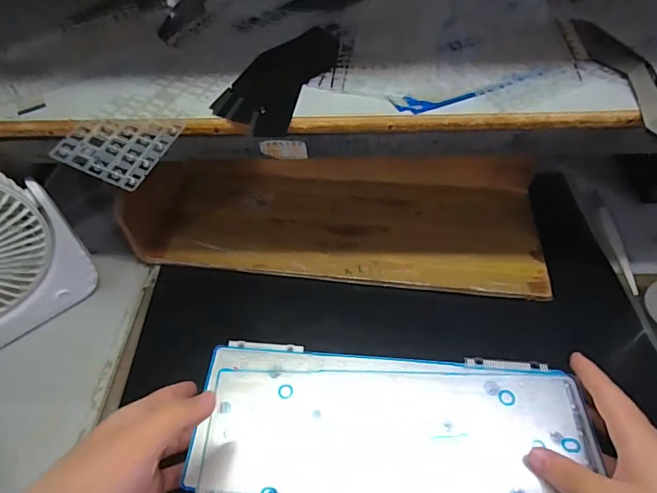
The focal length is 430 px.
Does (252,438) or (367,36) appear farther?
(367,36)

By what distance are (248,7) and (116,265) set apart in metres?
0.30

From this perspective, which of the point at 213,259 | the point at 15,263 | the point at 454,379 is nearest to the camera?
the point at 454,379

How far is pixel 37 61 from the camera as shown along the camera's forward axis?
360mm

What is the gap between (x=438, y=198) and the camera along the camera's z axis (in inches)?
20.53

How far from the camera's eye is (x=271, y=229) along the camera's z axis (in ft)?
1.63

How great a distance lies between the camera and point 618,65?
1.063ft

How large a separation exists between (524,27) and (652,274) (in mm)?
281

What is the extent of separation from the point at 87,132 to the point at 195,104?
0.266 ft

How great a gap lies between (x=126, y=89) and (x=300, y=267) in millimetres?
229

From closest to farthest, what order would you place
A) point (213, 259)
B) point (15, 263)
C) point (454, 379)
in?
point (454, 379) → point (15, 263) → point (213, 259)

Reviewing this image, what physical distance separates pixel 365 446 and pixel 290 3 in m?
0.40

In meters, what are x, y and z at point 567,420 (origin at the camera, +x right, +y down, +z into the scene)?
(0.176, 0.128, 0.330)

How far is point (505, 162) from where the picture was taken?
1.655 feet

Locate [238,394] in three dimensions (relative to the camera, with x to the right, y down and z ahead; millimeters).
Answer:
(-72, 118, 342)

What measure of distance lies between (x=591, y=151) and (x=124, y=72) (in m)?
0.54

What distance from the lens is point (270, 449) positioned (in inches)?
12.56

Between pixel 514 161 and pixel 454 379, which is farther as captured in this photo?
pixel 514 161

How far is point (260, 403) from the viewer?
339 millimetres

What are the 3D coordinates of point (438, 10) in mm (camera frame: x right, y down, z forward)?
(95, -206, 385)

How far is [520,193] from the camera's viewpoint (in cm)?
50.0

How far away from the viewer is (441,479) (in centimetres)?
30.4
